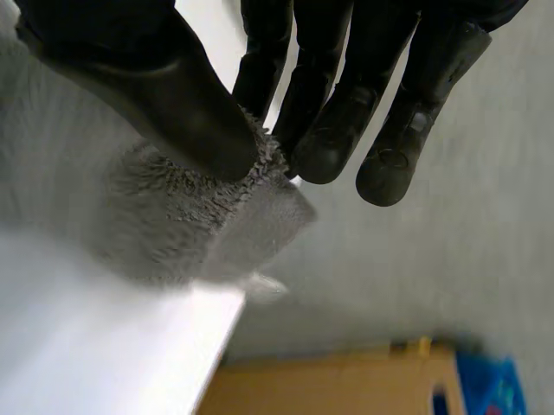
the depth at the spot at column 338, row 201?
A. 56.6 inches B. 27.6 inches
B
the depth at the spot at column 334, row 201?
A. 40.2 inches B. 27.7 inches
B
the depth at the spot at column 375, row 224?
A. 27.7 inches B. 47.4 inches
A
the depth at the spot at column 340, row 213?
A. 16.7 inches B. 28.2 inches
B
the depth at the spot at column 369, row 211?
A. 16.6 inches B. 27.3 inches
B
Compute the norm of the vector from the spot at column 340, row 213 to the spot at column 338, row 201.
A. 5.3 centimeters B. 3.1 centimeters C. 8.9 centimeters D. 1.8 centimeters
B
